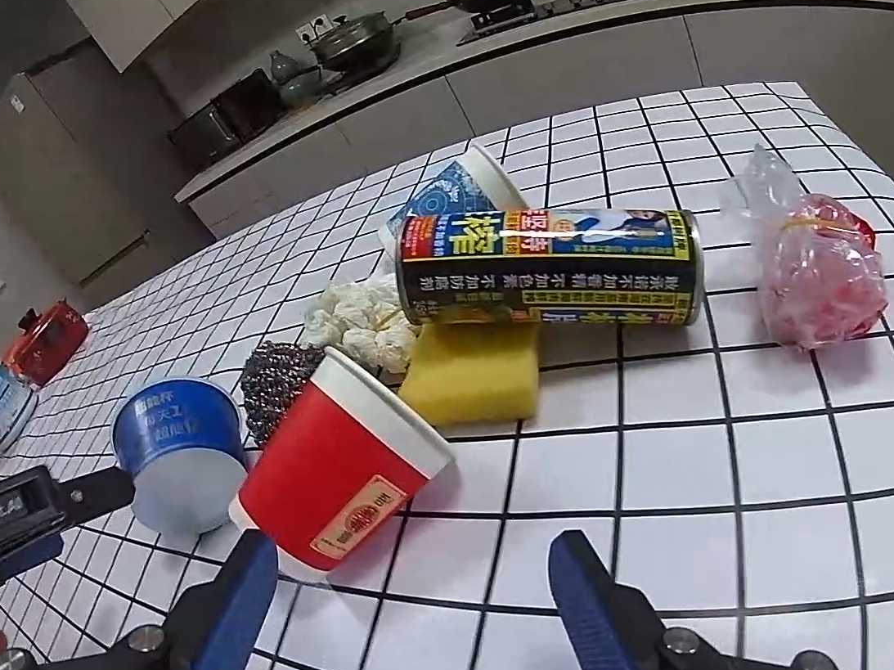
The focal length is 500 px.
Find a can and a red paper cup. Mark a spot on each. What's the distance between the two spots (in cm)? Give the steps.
Can: at (558, 266), depth ≈ 19.1 cm
Red paper cup: at (348, 455), depth ≈ 18.5 cm
Difference across the image ≈ 11.1 cm
Depth difference = 19.1 - 18.5 = 0.6 cm
Straight-line distance = √(difference across the image² + depth difference²) = √(11.1² + 0.6²) = 11.1 cm
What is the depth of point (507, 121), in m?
1.40
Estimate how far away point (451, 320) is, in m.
0.22
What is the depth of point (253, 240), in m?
0.60
